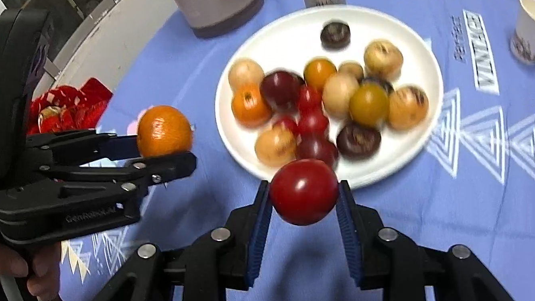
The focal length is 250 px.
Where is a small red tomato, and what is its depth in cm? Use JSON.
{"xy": [303, 190], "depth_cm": 10.4}
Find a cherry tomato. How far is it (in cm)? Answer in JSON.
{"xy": [314, 123], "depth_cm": 23.7}
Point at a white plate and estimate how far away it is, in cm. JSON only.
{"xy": [287, 43], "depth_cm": 33.8}
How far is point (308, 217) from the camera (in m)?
0.11
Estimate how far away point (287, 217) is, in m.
0.11
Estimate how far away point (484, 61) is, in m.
0.26
